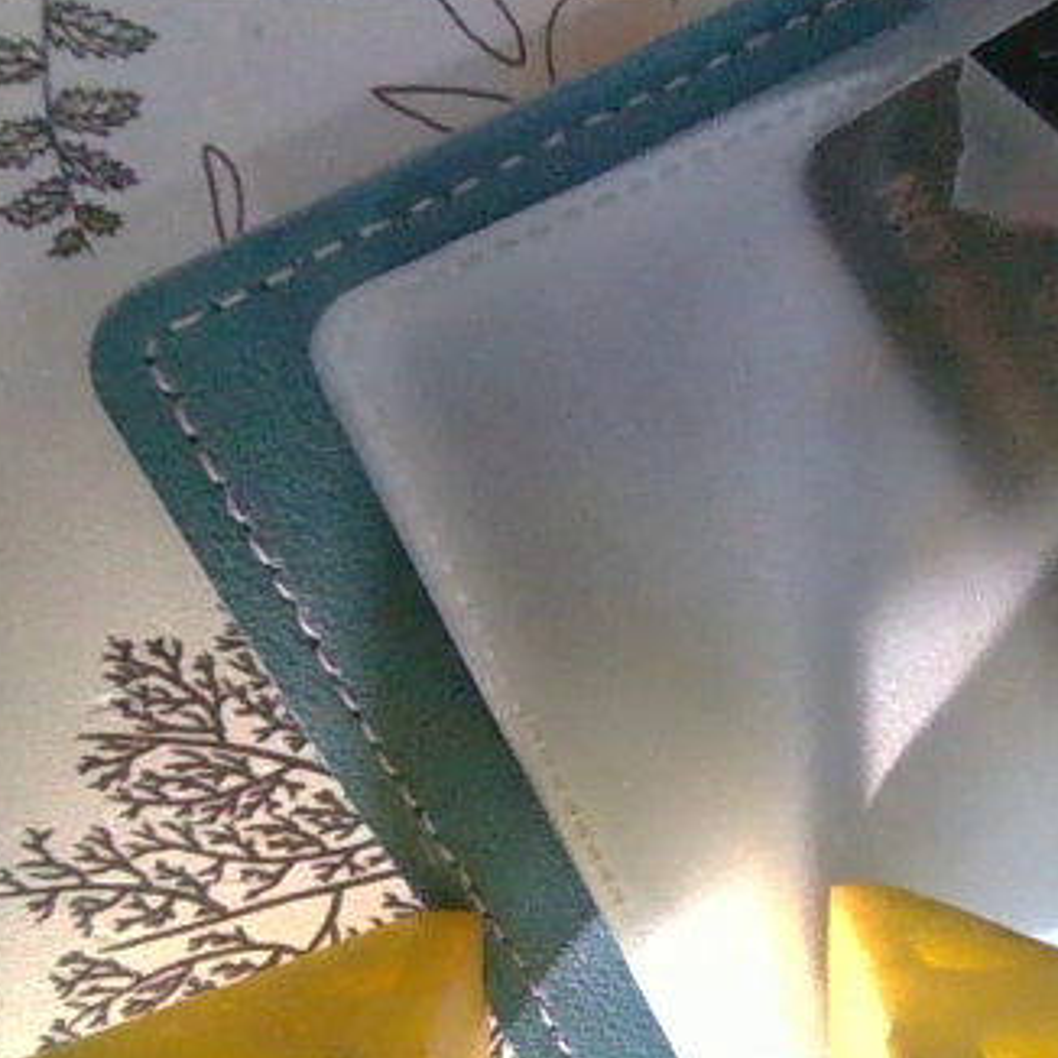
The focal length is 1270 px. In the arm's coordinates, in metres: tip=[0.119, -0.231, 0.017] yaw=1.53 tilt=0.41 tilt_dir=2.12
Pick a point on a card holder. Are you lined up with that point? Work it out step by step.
Card holder: at (283, 563)
Where the gripper would land: (658, 961)
Offset right in the picture ≈ -0.024 m
Offset up in the picture ≈ 0.033 m
Picture right, in the arm's axes = (cos(yaw), sin(yaw)) = (cos(1.53), sin(1.53)) = (0.041, 0.999)
Picture up, in the arm's axes = (-sin(yaw), cos(yaw)) = (-0.999, 0.041)
Move = offset right × picture right + offset up × picture up = -0.024 × (0.041, 0.999) + 0.033 × (-0.999, 0.041) = (-0.034, -0.023) m
Goal = tip + move = (0.119, -0.231) + (-0.034, -0.023) = (0.085, -0.254) m
Length of the move = √((-0.034)² + (-0.023)²) = 0.041 m
Lined up (within 0.02 m)? 0.041 ≥ 0.02, so no
